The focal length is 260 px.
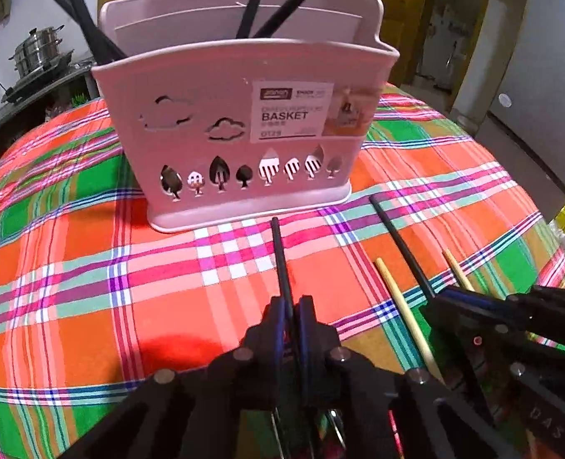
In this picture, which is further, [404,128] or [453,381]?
[404,128]

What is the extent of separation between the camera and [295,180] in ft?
0.508

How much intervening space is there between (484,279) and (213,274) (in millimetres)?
183

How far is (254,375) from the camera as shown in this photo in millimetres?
73

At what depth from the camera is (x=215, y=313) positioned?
121mm

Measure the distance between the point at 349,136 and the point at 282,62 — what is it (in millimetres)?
62

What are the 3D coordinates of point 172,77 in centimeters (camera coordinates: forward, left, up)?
(8.2, 4.4, 6.1)

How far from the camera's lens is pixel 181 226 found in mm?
152

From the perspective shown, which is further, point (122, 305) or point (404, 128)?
point (404, 128)

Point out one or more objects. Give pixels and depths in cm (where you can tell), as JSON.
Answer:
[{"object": "grey fridge", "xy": [550, 90]}, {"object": "pink utensil basket", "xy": [248, 131], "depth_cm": 11.6}, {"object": "black chopstick", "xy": [281, 260], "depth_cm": 14.2}]

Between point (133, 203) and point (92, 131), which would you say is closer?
point (133, 203)

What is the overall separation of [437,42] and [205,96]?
3.895 metres

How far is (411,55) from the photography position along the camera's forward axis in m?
1.401

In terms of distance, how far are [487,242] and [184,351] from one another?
226mm

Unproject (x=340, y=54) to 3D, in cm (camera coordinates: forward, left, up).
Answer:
(9.0, -2.4, 7.6)

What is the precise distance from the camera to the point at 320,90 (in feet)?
0.346

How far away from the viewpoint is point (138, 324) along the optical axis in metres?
0.112

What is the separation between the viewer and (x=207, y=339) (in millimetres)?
113
